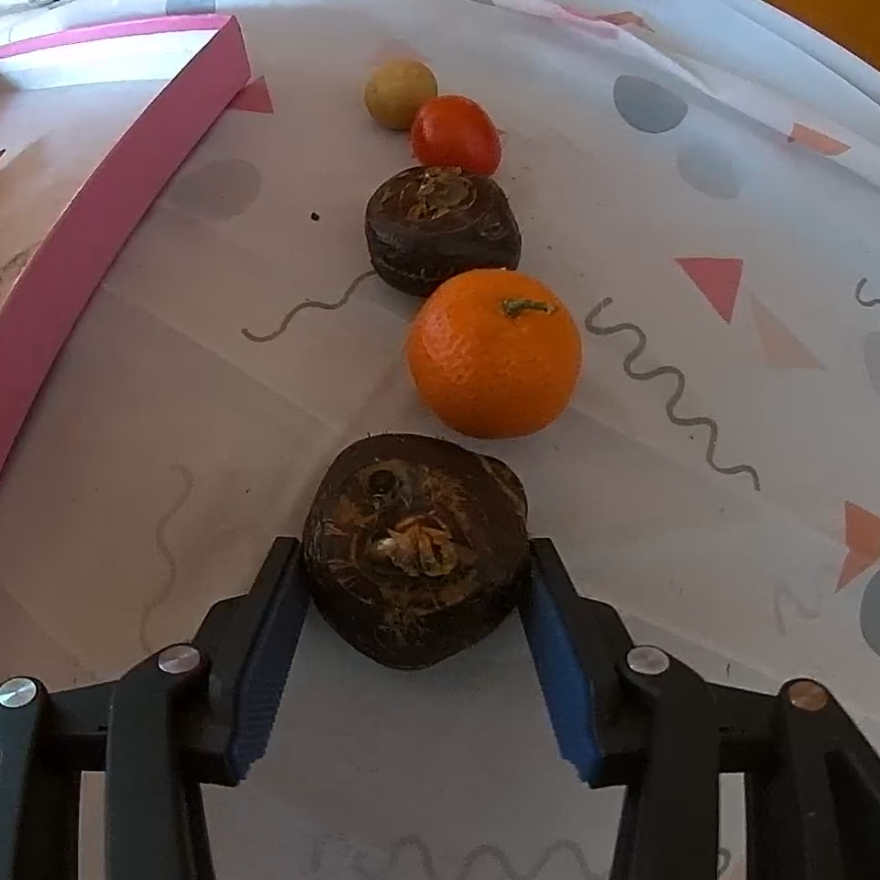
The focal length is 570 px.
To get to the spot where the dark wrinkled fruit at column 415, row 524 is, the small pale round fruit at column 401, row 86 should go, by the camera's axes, 0 cm to the right, 13 cm down and 7 cm back.
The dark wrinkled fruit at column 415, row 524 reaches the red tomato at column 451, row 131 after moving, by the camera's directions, 1 cm to the right, 10 cm up and 5 cm forward.
